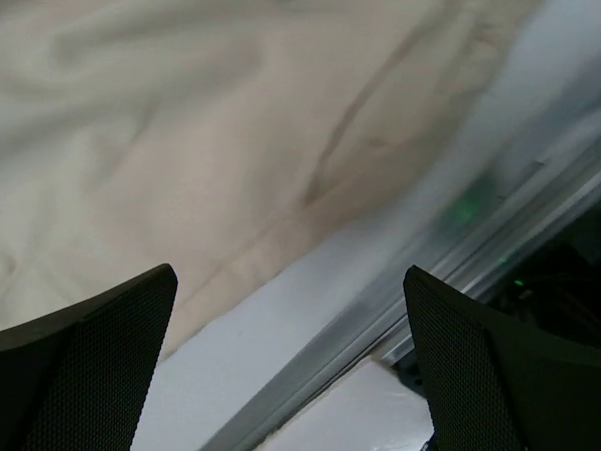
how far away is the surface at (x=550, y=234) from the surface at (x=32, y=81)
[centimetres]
Taking depth into account, the surface at (x=32, y=81) and the surface at (x=550, y=234) are 28.9 centimetres apart.

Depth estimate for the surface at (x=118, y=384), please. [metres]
Seen from the camera, the surface at (x=118, y=384) lies at a depth of 0.105 metres.

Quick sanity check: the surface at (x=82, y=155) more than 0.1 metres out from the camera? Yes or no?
Yes

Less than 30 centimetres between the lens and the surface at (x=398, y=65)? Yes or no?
Yes

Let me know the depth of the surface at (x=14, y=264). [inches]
Relative to the camera, the surface at (x=14, y=264) sits at a depth of 10.6 inches.

